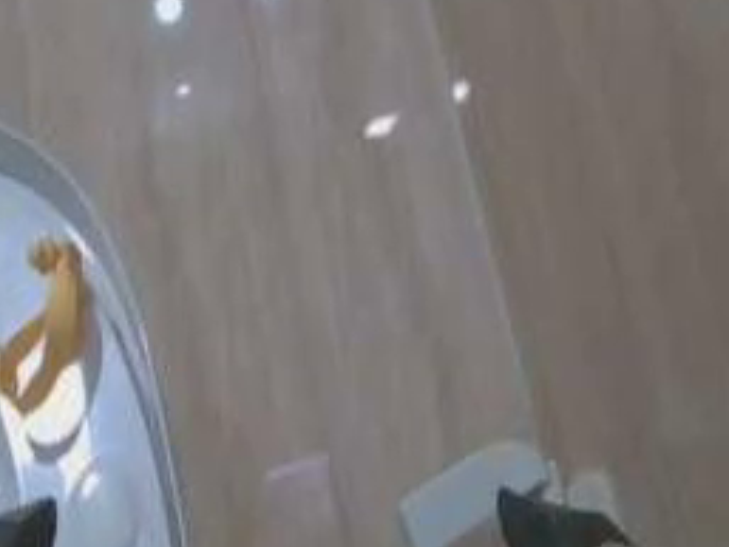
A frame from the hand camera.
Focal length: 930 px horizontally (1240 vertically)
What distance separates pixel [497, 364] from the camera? 773 millimetres
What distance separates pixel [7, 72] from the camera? 798 millimetres
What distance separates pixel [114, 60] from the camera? 811 millimetres
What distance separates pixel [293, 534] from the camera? 712 millimetres
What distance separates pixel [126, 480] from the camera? 491 millimetres
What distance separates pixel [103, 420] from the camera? 509 millimetres
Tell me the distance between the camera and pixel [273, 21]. 834 millimetres
